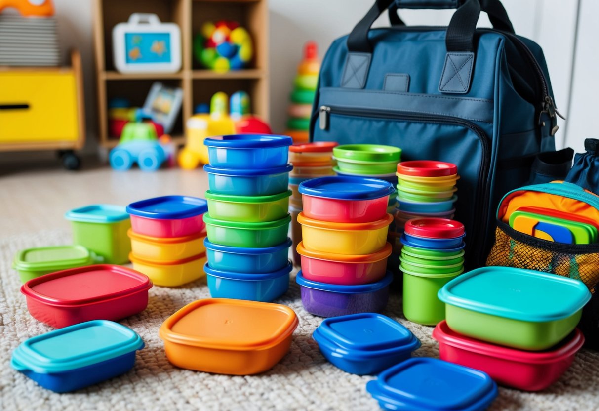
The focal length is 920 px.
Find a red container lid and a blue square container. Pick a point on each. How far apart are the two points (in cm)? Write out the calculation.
Red container lid: pixel (86, 284), depth: about 112.9 cm
Blue square container: pixel (78, 354), depth: about 93.3 cm
Difference in the image plane: about 6.6 cm
Depth difference = 112.9 - 93.3 = 19.6 cm
Distance = sqrt(difference in the image plane^2 + depth difference^2) = sqrt(6.6^2 + 19.6^2) = 20.7 cm
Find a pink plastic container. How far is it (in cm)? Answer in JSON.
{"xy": [509, 359], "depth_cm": 93.2}
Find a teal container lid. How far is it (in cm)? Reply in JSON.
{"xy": [517, 294], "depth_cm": 96.6}
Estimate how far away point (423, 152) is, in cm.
122.9
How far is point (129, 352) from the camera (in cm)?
96.0
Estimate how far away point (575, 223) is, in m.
1.042
